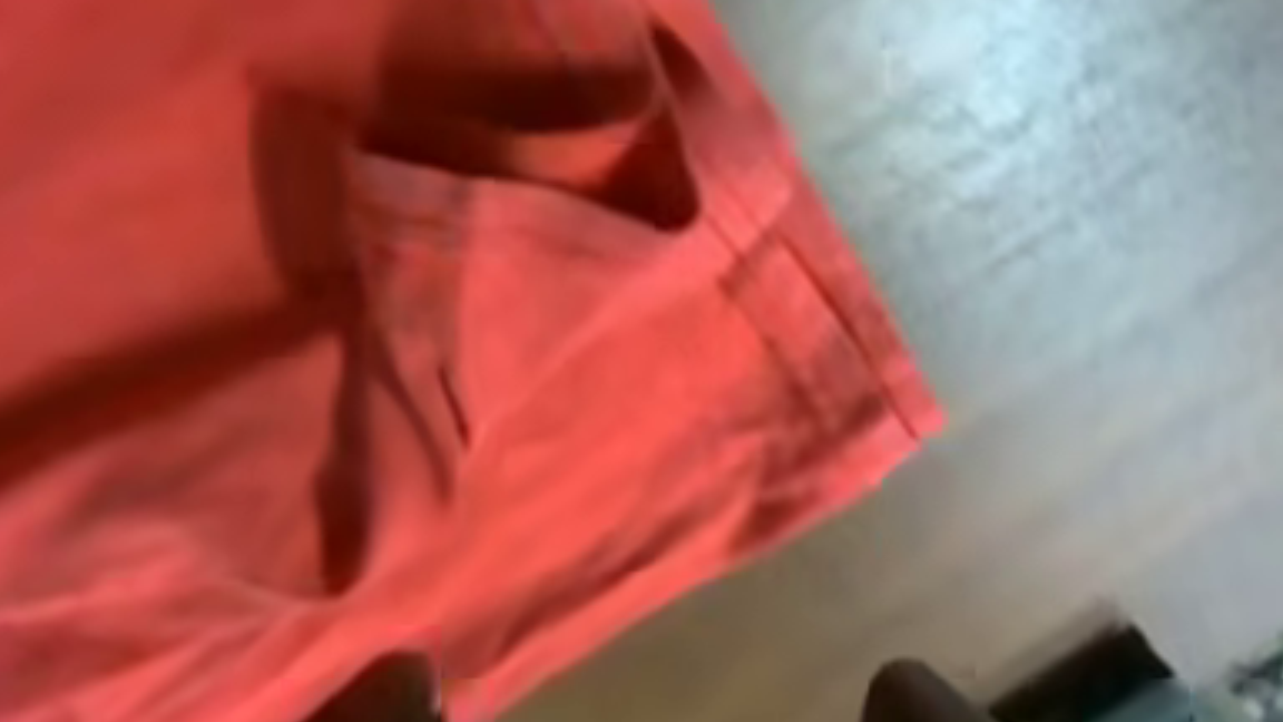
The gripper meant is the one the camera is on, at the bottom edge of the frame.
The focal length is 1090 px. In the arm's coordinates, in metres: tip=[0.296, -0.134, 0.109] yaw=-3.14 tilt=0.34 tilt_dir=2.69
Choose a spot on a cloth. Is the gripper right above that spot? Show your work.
Cloth: pixel (235, 319)
Spot straight below the gripper: (474, 239)
Error right in the image ≈ -0.040 m
Error up in the image ≈ -0.023 m
Image right, in the arm's axes = (cos(yaw), sin(yaw)) = (cos(-3.14), sin(-3.14)) = (-1.000, -0.002)
Image up, in the arm's axes = (-sin(yaw), cos(yaw)) = (0.002, -1.000)
Move = error right * image right + error up * image up = -0.040 * (-1.000, -0.002) + (-0.023) * (0.002, -1.000) = (0.040, 0.023) m
Goal = tip + move = (0.296, -0.134) + (0.040, 0.023) = (0.336, -0.111) m
Length of the move = sqrt(0.040^2 + 0.023^2) = 0.046 m
Lined up (within 0.02 m)? 0.046 >= 0.02, so no
